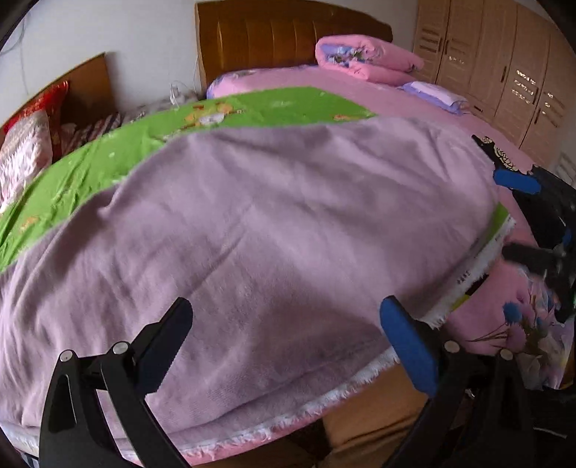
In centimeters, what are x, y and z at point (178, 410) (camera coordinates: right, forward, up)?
(-5.6, 8.2, -9.2)

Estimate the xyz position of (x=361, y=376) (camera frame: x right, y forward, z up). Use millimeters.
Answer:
(40, 102, -77)

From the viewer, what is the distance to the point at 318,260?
0.489ft

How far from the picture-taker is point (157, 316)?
0.122 m

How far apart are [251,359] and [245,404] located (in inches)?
0.98

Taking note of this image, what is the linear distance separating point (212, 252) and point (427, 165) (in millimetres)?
249

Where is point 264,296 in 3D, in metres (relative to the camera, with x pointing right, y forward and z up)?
(-0.014, 0.132, -0.037)

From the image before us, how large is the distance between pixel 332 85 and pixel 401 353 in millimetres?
1118

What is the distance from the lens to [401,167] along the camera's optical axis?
8.75 inches

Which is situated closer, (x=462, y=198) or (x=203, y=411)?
(x=203, y=411)

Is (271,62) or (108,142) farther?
(271,62)

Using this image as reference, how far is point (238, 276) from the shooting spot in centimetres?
14.1

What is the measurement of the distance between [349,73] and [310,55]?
0.417 m

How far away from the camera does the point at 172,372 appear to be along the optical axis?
9.6 cm

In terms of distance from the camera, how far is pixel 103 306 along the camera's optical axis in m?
0.121

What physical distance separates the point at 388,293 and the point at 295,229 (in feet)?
0.257

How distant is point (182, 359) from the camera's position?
10.1cm

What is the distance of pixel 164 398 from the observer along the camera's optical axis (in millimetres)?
86

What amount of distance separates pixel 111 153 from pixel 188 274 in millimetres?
320

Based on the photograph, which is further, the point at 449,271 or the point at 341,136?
the point at 341,136

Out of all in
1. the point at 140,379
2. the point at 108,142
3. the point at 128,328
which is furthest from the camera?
the point at 108,142

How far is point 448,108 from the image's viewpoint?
3.223 feet

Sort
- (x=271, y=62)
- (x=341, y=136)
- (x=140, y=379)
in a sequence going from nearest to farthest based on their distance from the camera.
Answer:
(x=140, y=379) → (x=341, y=136) → (x=271, y=62)
